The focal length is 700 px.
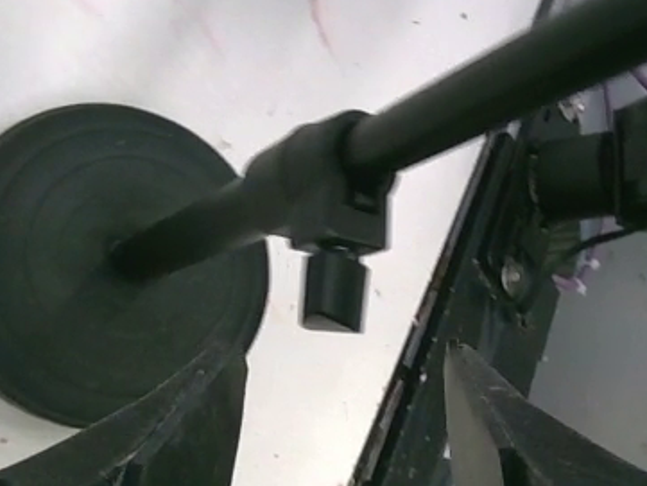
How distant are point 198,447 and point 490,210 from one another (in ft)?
1.322

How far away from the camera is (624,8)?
0.086m

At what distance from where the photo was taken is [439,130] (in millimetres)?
113

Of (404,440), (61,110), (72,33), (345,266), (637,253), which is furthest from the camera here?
(637,253)

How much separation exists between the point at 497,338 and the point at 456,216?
3.67 inches

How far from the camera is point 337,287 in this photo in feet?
0.442

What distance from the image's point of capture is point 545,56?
0.096 metres

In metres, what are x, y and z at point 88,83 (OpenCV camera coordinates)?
(-0.088, -0.060, 0.272)

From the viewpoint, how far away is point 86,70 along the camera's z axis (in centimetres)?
27.2

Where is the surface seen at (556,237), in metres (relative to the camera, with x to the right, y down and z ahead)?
(0.182, -0.004, 0.535)

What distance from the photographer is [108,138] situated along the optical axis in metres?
0.255

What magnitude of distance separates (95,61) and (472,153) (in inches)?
10.94

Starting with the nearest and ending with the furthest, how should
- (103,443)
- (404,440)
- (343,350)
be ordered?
(103,443) → (343,350) → (404,440)

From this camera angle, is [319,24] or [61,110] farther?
[319,24]

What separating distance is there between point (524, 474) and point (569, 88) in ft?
0.173

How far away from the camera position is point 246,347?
286 mm

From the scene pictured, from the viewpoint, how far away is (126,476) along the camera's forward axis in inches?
3.19

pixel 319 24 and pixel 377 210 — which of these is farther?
pixel 319 24

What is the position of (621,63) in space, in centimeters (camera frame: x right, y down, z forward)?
(3.9, -2.3, 9.0)

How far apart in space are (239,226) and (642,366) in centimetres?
64.4

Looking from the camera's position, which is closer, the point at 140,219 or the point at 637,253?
the point at 140,219

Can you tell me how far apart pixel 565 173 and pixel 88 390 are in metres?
0.369

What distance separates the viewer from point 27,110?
25.4cm
